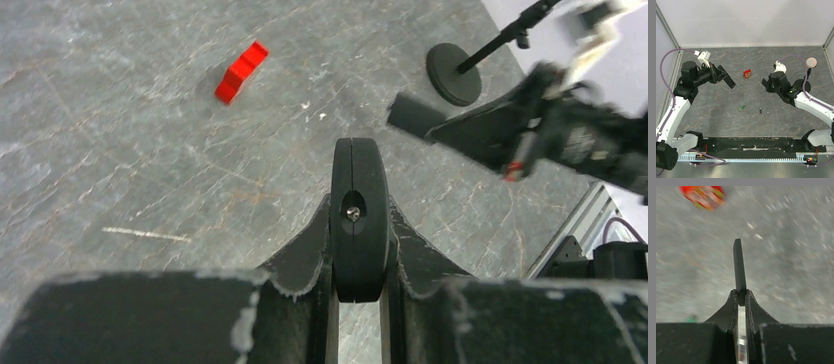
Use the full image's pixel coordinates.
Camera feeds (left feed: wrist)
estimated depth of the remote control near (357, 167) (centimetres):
8.8
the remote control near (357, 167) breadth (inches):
0.5
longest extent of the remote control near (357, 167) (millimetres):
39
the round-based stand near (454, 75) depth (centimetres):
62.2
